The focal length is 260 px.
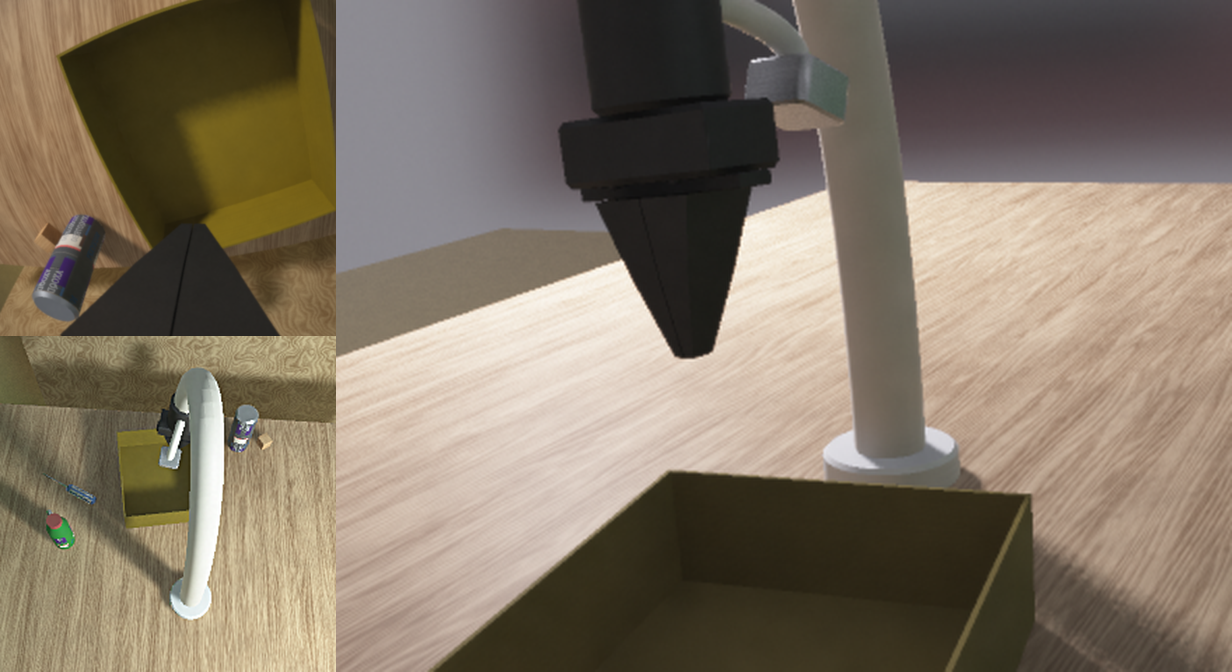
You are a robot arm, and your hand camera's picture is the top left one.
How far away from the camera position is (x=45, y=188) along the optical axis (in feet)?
1.031

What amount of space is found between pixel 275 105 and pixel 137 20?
16.1 cm

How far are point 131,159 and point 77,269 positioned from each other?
5.27 inches

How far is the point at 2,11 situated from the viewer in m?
0.215

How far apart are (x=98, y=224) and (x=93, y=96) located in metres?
0.170

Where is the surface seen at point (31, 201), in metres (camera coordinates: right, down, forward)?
(-0.195, 0.048, 0.327)

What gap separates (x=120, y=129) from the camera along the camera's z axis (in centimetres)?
26.6

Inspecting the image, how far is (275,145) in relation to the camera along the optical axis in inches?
10.24

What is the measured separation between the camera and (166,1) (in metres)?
0.207

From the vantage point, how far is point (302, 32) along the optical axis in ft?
0.558

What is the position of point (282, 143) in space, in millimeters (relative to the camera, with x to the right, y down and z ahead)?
(125, -27, 258)

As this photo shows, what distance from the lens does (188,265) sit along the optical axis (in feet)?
0.250

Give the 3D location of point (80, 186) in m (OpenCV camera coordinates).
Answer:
(-0.110, 0.023, 0.307)

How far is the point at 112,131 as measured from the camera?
24.7 centimetres

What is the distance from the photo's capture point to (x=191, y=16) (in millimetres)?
209
